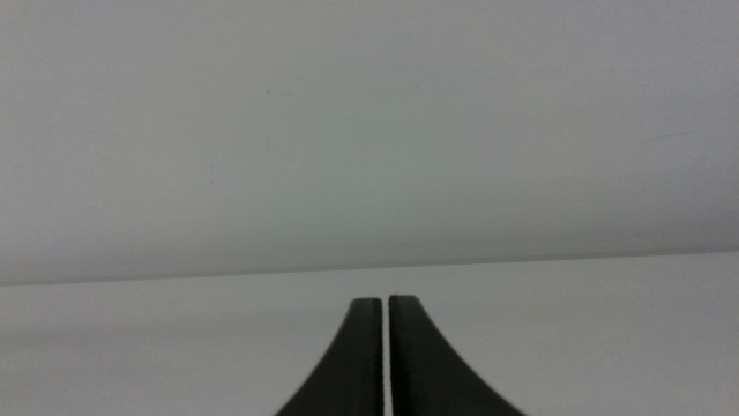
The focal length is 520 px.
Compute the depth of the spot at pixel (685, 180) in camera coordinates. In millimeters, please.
634 millimeters.
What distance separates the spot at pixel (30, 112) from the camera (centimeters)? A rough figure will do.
60 centimeters.
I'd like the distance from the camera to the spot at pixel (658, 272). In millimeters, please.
560 millimeters.
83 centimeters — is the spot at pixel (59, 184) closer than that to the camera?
Yep.
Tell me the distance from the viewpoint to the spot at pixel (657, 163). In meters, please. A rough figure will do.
0.63 meters.
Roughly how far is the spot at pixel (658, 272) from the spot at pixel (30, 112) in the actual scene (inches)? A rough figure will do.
28 inches.
